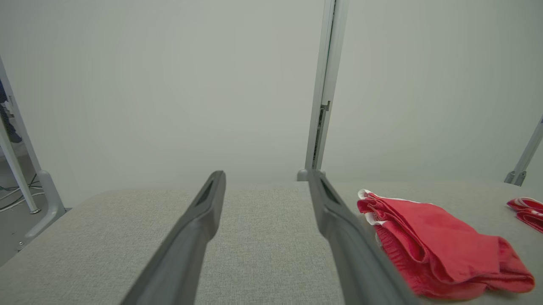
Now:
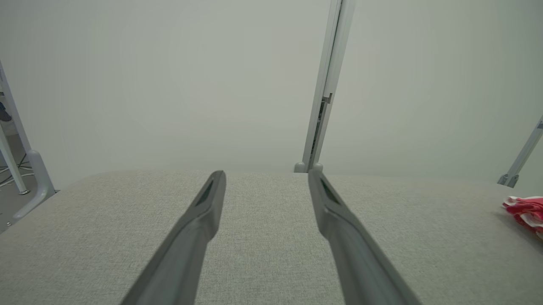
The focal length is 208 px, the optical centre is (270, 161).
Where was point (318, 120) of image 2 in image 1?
[318, 127]
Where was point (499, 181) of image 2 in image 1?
[505, 179]
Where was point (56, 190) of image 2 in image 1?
[66, 209]
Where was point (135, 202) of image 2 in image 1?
[142, 218]
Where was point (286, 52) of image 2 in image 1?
[283, 64]
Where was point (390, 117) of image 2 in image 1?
[389, 120]
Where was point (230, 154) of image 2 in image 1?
[233, 165]
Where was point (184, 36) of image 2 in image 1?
[183, 54]
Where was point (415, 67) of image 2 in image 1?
[412, 70]
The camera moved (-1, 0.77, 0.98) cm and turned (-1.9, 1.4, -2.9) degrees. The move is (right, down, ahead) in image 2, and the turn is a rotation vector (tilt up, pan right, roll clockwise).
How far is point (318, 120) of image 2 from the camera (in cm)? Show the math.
Same point in image 1: (318, 127)
Lens distortion: small
Corrected for the turn = (318, 127) rotated by (1.9, -1.4, 2.9) degrees = (315, 122)
Parallax in x = 315 - 318 = -3 px, too small to triangulate
Estimated depth ~ 76.5 cm
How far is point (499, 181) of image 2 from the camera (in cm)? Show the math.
Same point in image 1: (505, 179)
Lens distortion: too large to triangulate
Estimated depth ~ 95.4 cm
